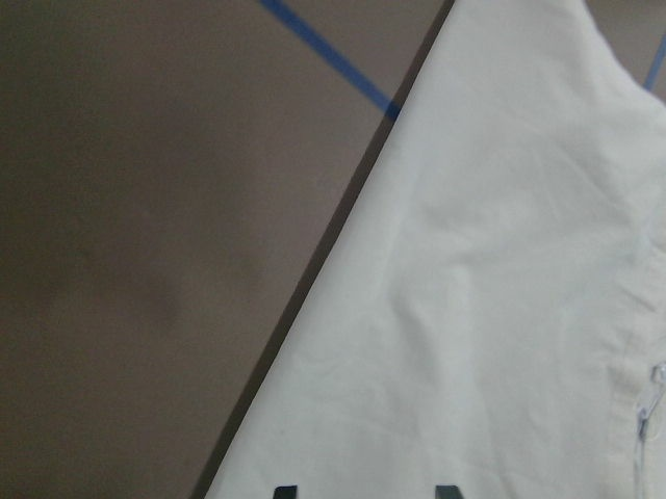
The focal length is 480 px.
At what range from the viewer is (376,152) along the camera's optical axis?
299mm

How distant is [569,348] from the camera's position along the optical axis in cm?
36.8

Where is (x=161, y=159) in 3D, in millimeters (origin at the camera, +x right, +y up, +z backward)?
(-86, 46, -242)

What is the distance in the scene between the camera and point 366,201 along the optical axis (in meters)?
0.29

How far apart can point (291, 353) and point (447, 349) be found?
4.30 inches

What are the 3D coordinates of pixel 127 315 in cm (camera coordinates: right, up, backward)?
(-9.8, -3.0, -23.1)

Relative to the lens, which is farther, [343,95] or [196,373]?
[343,95]

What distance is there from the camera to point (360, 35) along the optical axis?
301 mm

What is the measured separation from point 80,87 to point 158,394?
150 mm

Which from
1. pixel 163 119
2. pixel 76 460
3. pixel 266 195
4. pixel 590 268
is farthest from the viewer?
pixel 590 268

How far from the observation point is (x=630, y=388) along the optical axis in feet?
1.30

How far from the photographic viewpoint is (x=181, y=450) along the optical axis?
239 millimetres

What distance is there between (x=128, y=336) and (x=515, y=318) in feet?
0.83

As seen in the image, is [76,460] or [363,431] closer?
[76,460]

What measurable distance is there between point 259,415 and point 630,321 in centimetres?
32.3

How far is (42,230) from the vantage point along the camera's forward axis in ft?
0.71

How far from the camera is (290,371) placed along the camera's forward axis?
0.27 meters

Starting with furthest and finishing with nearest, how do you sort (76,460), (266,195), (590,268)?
1. (590,268)
2. (266,195)
3. (76,460)

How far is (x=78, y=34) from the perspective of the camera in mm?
224

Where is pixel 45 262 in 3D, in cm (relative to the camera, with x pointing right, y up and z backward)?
(-12.9, -0.5, -21.6)

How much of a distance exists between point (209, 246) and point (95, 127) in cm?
7.7

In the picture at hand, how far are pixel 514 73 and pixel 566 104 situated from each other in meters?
0.06

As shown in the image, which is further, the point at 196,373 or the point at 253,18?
the point at 253,18
